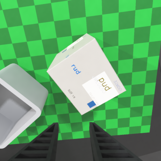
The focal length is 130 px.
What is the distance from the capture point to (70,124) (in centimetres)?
29.7

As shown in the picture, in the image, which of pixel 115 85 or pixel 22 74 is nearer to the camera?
pixel 115 85

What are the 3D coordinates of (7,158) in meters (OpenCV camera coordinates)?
(-0.188, 0.201, 0.332)

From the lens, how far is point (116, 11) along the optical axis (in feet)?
0.70

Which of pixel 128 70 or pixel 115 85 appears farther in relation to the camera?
pixel 128 70

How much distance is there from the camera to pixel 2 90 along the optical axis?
0.25m

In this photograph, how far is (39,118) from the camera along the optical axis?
0.29 m

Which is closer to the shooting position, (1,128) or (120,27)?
(120,27)

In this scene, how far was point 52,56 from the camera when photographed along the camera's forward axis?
0.24 meters

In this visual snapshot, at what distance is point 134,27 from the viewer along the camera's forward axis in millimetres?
226

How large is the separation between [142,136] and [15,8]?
36.8 cm

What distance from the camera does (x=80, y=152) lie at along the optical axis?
1.089 feet

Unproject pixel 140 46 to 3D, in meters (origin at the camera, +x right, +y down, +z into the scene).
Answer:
(0.104, -0.059, 0.238)

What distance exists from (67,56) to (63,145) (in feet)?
0.84

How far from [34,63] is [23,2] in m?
0.10

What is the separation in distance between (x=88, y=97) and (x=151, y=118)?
0.691 ft

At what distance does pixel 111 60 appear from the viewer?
0.24m

